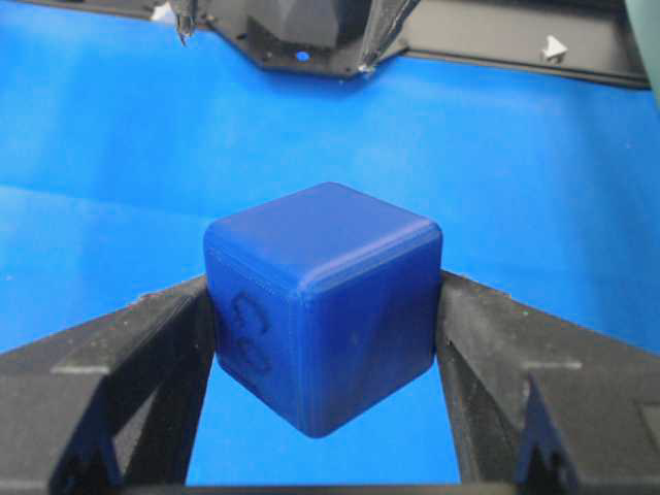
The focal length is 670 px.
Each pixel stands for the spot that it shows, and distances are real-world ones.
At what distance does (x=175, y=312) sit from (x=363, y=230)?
0.04 m

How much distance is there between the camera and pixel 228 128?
0.59m

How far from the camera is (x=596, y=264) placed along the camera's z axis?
21.61 inches

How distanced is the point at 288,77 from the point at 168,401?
1.773 ft

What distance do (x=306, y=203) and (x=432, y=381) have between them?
1.164 feet

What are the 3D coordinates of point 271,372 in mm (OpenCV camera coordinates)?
(-11, 24, 135)

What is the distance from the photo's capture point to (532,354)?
0.307 ft

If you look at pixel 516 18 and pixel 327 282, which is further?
pixel 516 18

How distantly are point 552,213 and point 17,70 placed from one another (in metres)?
0.48

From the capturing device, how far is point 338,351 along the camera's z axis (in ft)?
0.42

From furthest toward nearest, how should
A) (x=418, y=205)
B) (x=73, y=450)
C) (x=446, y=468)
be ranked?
(x=418, y=205) → (x=446, y=468) → (x=73, y=450)

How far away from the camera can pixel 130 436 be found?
0.12 meters

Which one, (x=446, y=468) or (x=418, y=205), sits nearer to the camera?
(x=446, y=468)

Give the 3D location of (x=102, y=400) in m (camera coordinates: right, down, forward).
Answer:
(-0.030, 0.019, 0.090)

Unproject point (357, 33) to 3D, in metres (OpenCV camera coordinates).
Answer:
(0.030, -0.213, 0.641)

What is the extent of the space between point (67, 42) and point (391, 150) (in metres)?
0.32

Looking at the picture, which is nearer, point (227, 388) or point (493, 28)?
point (227, 388)

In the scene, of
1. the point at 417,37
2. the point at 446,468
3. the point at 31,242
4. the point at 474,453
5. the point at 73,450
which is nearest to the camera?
the point at 73,450

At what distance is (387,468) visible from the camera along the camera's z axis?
438 mm

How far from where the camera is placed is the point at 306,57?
62.5 centimetres

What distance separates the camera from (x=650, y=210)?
58.8cm

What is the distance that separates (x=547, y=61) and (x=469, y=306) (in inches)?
24.65

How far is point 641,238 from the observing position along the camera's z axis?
0.57 meters
